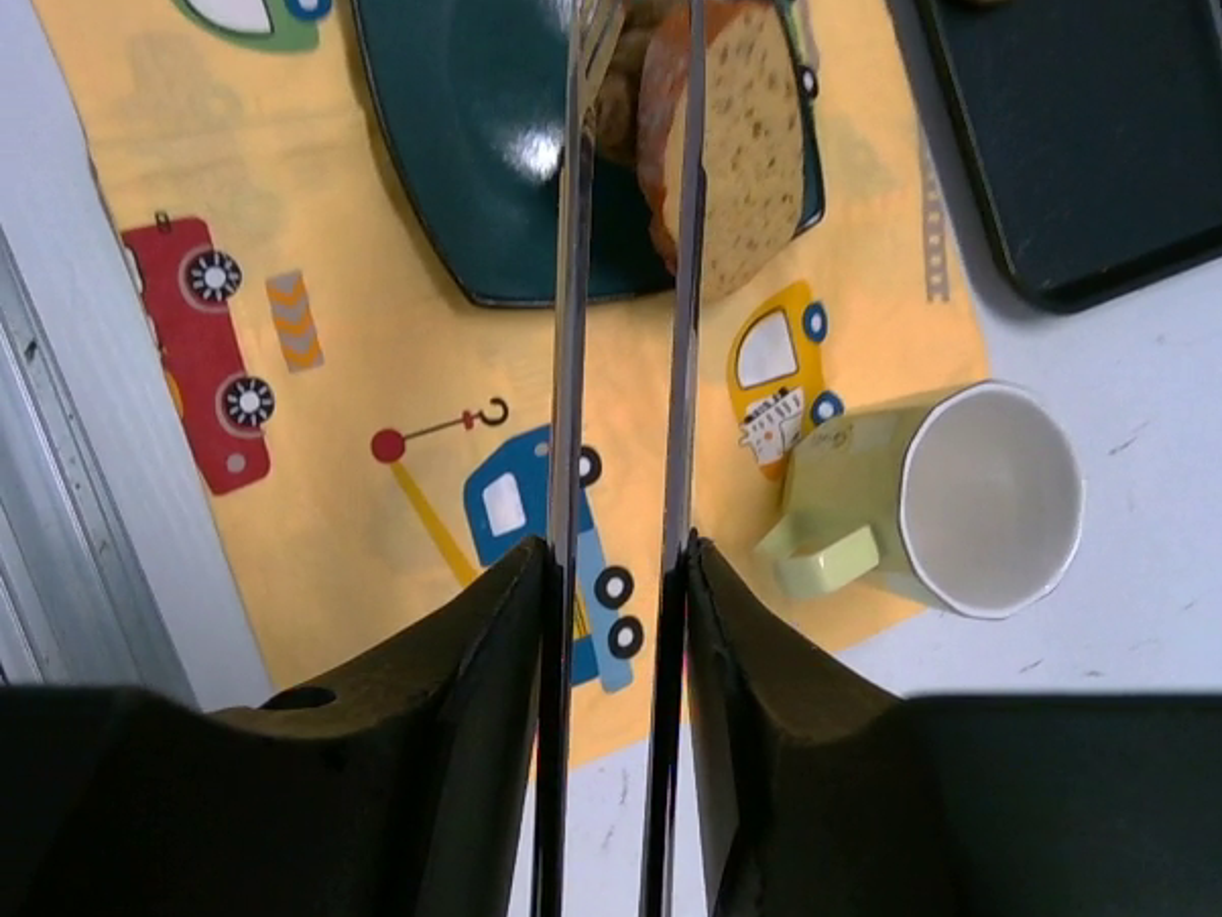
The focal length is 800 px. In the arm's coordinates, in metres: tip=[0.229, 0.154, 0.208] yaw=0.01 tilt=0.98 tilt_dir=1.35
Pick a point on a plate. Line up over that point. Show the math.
Plate: at (462, 43)
Going straight down, the gripper lands at: (486, 528)
Error right in the image ≈ -0.017 m
Error up in the image ≈ 0.194 m
Image right, in the arm's axes = (cos(yaw), sin(yaw)) = (cos(0.01), sin(0.01)) = (1.000, 0.010)
Image up, in the arm's axes = (-sin(yaw), cos(yaw)) = (-0.010, 1.000)
Move = error right * image right + error up * image up = -0.017 * (1.000, 0.010) + 0.194 * (-0.010, 1.000) = (-0.019, 0.194) m
New position = tip + move = (0.229, 0.154) + (-0.019, 0.194) = (0.210, 0.348) m
Length of the move = sqrt((-0.019)^2 + 0.194^2) = 0.195 m
Lined up to begin with (within 0.02 m)? 0.195 >= 0.02, so no
